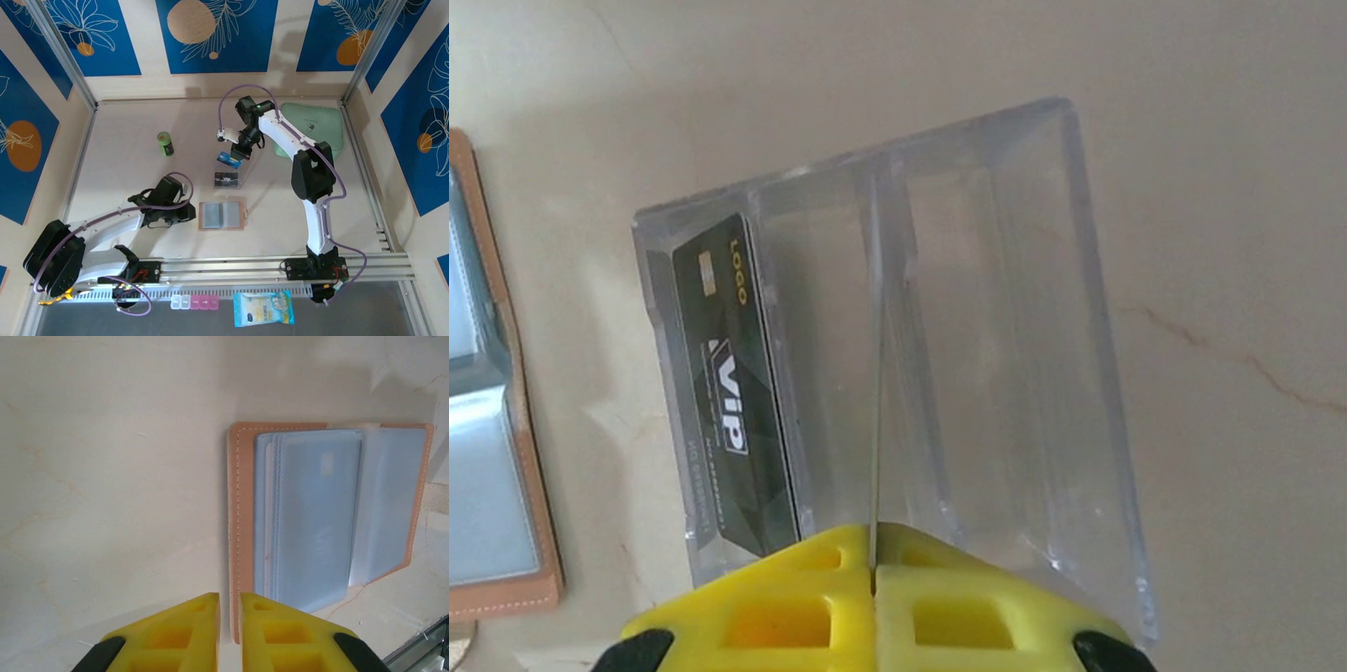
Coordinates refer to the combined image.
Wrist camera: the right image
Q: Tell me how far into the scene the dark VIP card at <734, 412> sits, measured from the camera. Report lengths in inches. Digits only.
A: 6.5
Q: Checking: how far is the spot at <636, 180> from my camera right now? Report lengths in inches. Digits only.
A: 7.7
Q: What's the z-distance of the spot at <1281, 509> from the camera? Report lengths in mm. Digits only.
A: 172
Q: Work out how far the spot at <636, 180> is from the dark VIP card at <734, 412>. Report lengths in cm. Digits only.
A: 8.4
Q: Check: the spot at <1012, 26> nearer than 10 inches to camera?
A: Yes.
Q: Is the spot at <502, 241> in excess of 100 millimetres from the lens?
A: Yes.
